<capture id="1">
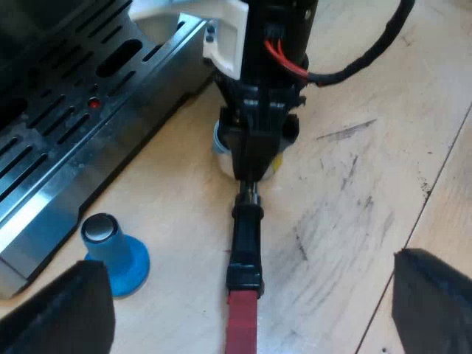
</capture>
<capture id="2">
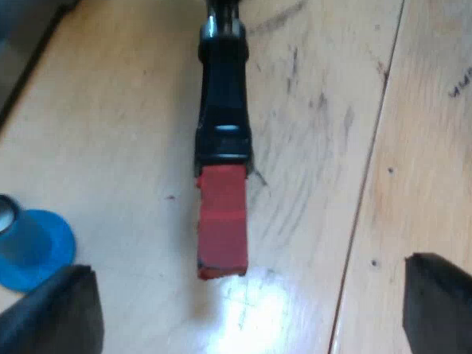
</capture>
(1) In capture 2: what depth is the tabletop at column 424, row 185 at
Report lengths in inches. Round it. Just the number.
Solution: 13
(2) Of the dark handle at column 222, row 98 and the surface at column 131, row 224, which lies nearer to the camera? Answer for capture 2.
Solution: dark handle at column 222, row 98
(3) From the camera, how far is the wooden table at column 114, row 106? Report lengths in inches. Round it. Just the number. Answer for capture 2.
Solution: 14
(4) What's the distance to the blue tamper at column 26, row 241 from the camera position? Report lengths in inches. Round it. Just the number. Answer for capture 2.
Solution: 10
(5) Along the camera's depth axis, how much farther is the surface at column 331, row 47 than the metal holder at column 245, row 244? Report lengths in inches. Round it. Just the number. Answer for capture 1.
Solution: 7
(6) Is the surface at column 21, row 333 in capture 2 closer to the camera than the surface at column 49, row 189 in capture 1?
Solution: yes
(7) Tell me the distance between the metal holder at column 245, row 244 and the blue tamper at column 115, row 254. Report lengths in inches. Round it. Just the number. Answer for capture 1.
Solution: 4
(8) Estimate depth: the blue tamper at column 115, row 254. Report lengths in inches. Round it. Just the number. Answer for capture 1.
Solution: 12
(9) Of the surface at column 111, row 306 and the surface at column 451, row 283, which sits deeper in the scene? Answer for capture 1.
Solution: surface at column 111, row 306
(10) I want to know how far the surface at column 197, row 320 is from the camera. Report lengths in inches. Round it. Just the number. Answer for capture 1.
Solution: 13
